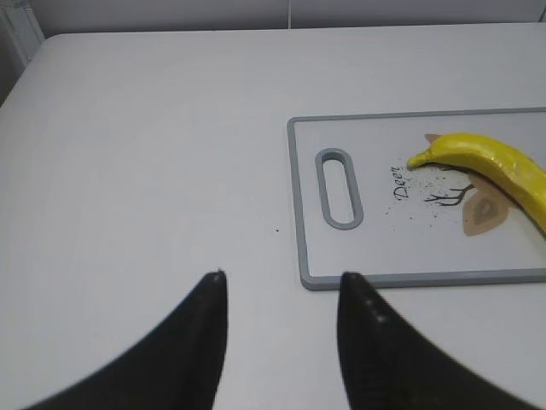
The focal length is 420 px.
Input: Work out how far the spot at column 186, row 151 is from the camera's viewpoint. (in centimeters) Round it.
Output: Maybe 48cm.
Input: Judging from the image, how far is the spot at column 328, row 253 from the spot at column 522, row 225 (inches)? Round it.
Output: Somewhere around 7in.
